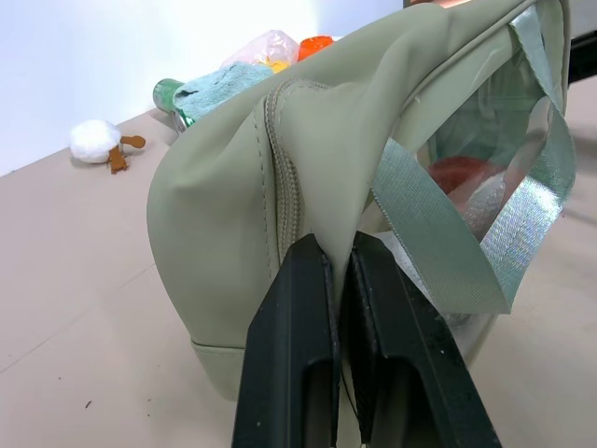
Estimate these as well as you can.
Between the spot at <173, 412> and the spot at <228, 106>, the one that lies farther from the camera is the spot at <173, 412>.
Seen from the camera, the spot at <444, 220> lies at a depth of one hundred six millimetres.
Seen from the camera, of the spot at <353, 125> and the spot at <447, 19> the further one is the spot at <447, 19>.
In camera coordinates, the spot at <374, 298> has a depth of sixty-six millimetres.
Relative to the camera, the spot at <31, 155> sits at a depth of five hundred eighteen millimetres.
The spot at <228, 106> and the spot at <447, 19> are eighty-one millimetres apart.
